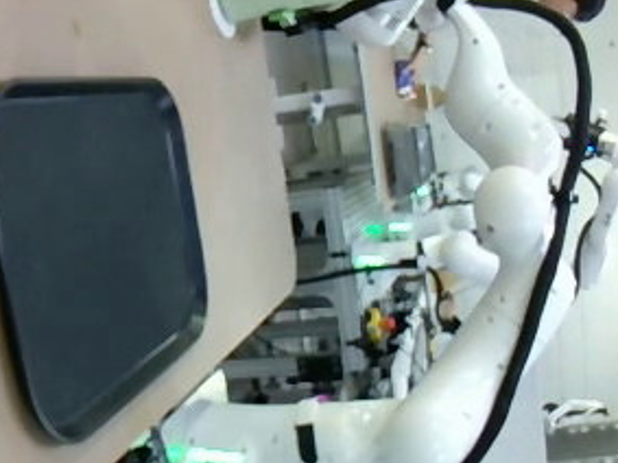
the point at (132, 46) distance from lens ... 73.8 cm
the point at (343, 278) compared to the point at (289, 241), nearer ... the point at (289, 241)
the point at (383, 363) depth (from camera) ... 262.1 cm
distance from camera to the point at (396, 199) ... 252.9 cm
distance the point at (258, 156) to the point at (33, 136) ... 55.2 cm
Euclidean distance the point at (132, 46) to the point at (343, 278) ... 197.9 cm
